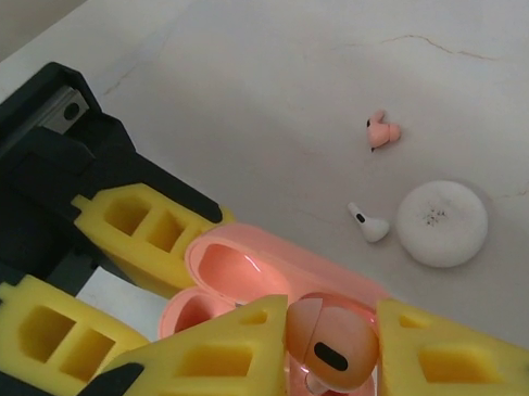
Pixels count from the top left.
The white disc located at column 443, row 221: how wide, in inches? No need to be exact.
Probably around 2 inches.
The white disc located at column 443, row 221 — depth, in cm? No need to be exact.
It's roughly 23 centimetres from the lens.
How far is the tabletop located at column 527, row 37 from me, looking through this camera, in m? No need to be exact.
The depth is 0.30 metres.
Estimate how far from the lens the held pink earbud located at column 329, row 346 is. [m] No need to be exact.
That's 0.08 metres.
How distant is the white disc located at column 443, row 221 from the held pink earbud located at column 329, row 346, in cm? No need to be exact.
roughly 16 centimetres
